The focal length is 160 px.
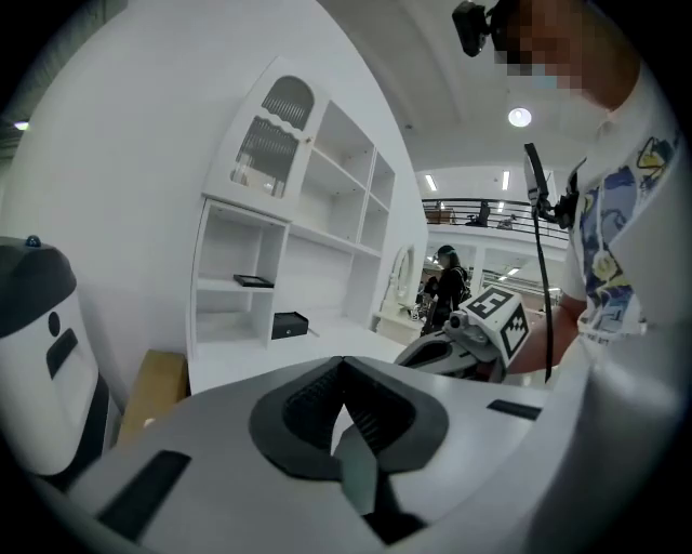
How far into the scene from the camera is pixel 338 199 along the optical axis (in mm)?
899

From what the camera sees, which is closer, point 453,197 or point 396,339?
point 396,339

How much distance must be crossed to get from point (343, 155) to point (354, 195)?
0.340 m

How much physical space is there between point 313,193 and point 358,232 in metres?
0.327

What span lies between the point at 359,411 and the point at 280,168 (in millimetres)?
624

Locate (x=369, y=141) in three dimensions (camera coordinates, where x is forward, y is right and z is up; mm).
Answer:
(758, 138, 765)

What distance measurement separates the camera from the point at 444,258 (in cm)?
152.1

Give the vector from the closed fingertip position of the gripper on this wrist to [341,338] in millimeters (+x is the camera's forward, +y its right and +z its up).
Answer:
(742, -27, -279)

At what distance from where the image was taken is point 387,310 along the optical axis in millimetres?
1617

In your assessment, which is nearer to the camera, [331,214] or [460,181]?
[331,214]

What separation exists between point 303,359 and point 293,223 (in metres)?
0.509

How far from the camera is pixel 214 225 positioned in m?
0.532

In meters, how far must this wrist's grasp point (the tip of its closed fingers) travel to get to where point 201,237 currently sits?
0.490

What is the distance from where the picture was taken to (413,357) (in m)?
0.200

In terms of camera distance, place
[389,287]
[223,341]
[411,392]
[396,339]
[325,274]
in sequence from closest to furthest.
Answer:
[411,392] < [223,341] < [325,274] < [396,339] < [389,287]

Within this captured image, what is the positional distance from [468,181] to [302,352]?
5283 mm

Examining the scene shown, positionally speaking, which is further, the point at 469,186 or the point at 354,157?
the point at 469,186

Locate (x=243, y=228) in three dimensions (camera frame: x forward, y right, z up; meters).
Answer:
(0.627, -0.436, 0.209)

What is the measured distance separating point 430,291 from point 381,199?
3.563 ft

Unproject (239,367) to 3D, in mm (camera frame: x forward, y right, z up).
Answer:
(423, -331, -285)

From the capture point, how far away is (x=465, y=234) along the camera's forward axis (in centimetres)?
343.2

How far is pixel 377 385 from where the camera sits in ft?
0.229

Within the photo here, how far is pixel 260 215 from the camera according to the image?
1.513 ft

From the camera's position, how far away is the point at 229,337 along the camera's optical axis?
0.555 meters

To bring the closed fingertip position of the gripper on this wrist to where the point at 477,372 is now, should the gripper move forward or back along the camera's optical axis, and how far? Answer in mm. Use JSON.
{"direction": "forward", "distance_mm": 42}

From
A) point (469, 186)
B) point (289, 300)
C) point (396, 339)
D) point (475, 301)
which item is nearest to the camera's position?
point (475, 301)

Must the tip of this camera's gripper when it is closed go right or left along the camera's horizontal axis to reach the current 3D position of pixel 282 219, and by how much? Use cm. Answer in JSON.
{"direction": "left", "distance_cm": 21.5}
